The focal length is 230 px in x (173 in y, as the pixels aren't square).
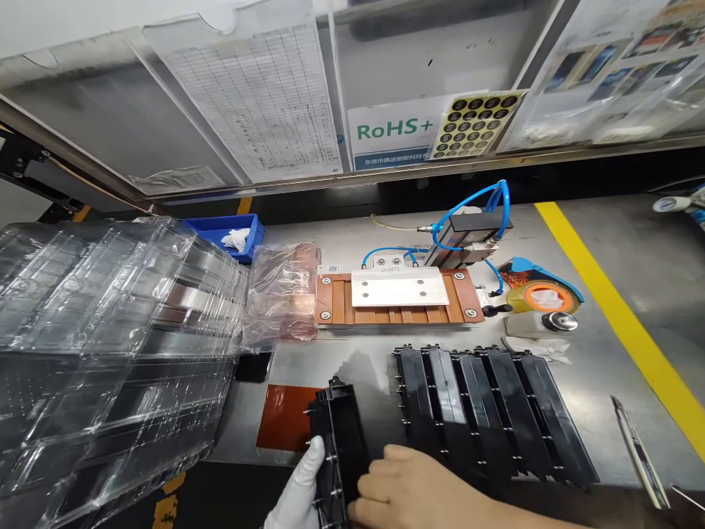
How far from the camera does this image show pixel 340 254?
2.012 feet

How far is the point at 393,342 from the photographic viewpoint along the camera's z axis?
50.5 cm

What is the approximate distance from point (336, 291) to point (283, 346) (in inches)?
8.57

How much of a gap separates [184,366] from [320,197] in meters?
1.591

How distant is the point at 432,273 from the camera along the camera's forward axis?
1.480 feet

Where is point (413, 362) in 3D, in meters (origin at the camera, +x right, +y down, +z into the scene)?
(0.103, 0.223, 0.405)

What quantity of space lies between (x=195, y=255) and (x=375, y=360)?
0.452m

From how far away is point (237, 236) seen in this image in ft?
1.913

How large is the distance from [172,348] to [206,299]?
11.3cm

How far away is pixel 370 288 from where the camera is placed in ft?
1.444

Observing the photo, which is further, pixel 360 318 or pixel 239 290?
pixel 239 290

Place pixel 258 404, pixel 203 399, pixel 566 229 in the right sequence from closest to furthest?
1. pixel 203 399
2. pixel 258 404
3. pixel 566 229

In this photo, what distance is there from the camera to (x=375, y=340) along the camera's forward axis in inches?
20.13

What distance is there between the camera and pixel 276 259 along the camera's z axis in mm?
580

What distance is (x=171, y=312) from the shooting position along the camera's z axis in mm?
333

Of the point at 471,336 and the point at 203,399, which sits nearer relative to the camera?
the point at 203,399

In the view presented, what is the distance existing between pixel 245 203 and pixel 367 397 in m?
1.808

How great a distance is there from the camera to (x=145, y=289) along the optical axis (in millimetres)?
320

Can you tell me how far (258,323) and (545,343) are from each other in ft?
1.823

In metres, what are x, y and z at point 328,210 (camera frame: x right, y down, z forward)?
(-0.185, -0.543, 1.734)

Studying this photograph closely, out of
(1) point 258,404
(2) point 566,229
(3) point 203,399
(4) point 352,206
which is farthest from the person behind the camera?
(4) point 352,206

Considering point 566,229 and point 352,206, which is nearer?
point 566,229

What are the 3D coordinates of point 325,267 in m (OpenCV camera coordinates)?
(-0.067, 0.011, 0.570)
